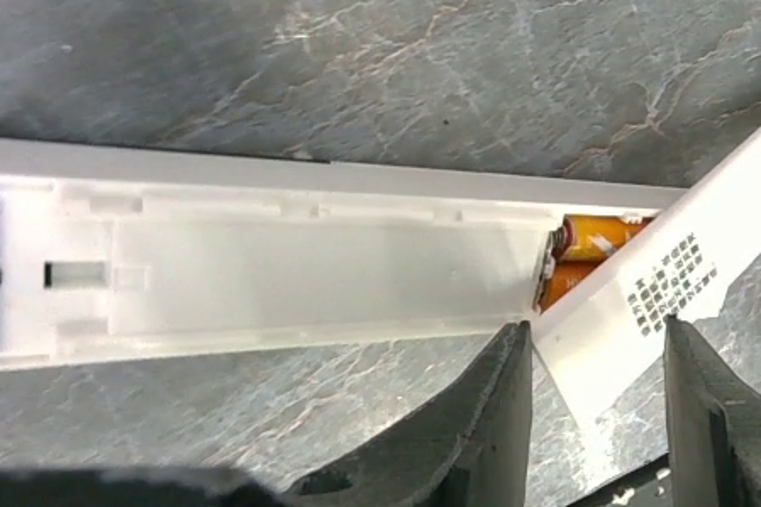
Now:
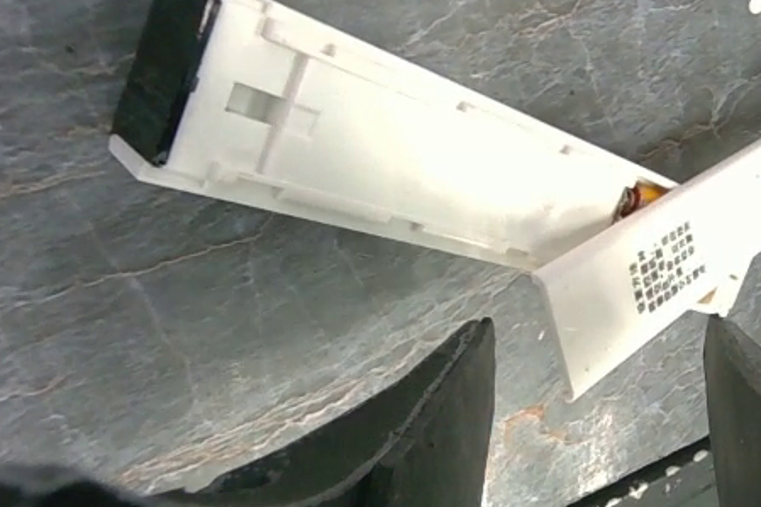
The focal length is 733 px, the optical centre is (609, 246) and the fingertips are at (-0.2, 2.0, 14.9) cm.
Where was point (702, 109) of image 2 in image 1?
[632, 107]
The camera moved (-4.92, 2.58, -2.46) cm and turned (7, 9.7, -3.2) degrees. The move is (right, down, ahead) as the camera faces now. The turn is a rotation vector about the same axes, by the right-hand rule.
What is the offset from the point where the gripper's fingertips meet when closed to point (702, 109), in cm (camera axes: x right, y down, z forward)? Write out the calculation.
Match in image 1: (632, 107)
Lens distortion: small
Corrected for the turn = (632, 107) rotated by (-7, -9.7, 3.2) degrees = (513, 196)
Disparity in x = 513 − 702 = -189 px
Pixels from centre = 513 − 609 = -96 px
Depth = (focal length × move right − pixels from centre × move ahead) / disparity = (733 × (-4.92) − (-96) × (-2.46)) / (-189) = (-3606.36 − 236.16) / (-189) = -3842.52 / (-189) = 20.3 cm
Right of the camera = (x − centre x) × depth / focal length = (702 − 609) × 20.3 / 733 = 2.6 cm
Down from the camera = (y − centre y) × depth / focal length = (109 − 246) × 20.3 / 733 = -3.8 cm
Offset = (right, down, depth) − fingertips = (2.6, -3.8, 20.3) − (-0.2, 2.0, 14.9) = (2.8, -5.8, 5.4) cm
Between the fingers? no
